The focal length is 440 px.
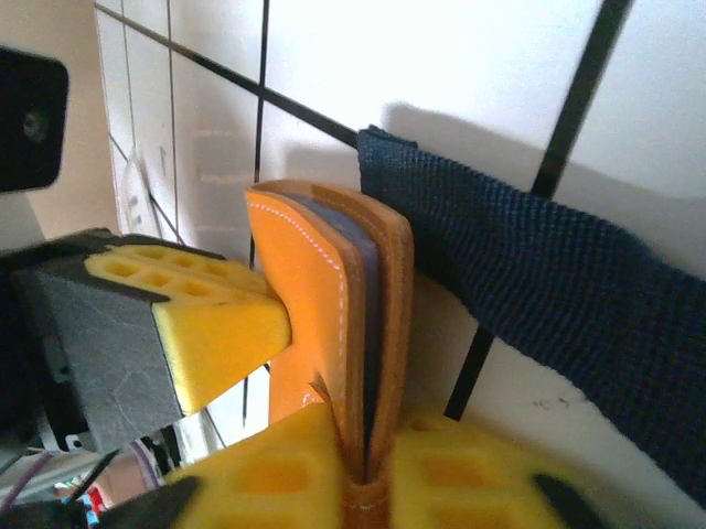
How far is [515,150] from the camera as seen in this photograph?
69 millimetres

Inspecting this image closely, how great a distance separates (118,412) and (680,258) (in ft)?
0.45

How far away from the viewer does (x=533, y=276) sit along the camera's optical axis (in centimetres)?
6.3

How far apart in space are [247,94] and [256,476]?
0.392ft

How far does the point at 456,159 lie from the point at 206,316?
77 mm

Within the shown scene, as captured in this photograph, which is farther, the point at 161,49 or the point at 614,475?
the point at 161,49

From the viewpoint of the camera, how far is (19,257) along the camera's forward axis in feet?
0.43

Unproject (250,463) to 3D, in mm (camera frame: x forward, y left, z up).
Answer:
(67, 16, -30)

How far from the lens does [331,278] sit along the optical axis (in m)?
0.08

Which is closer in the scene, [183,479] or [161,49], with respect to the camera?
[183,479]

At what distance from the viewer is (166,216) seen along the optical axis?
0.27 meters

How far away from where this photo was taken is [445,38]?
7.6 centimetres

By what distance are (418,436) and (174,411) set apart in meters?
0.08

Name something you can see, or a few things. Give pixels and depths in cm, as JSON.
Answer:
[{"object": "wallet", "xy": [320, 309], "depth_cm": 9.3}, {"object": "navy bag strap", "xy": [551, 274], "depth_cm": 6.1}]

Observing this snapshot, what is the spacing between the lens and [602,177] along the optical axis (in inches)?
2.31

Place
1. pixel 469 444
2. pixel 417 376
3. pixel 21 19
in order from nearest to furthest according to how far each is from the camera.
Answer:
1. pixel 469 444
2. pixel 417 376
3. pixel 21 19

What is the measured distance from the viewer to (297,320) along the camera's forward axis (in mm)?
114

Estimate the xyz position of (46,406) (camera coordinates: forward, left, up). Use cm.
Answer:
(13.2, 9.3, -4.2)
